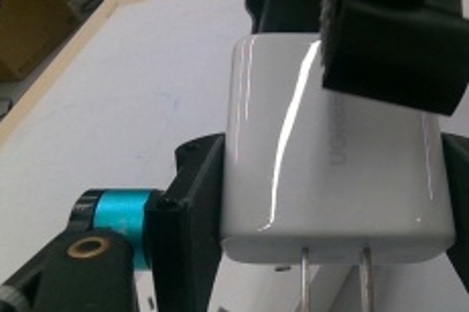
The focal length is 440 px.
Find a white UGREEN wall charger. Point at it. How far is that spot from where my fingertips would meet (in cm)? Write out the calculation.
Where the fingertips would meet: at (330, 193), depth ≈ 11.4 cm
White UGREEN wall charger: at (336, 183), depth ≈ 8.3 cm
Ahead = object depth - fingertip depth = 8.3 - 11.4 = -3.1 cm
Right of the fingertips ≈ -0.1 cm
Down from the fingertips ≈ -0.4 cm
Straight-line distance = √(ahead² + right² + down²) = √((-3.1)² + (-0.1)² + (-0.4)²) = 3.1 cm
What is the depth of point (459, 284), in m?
0.199
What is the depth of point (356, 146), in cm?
8.6
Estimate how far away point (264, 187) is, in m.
0.083
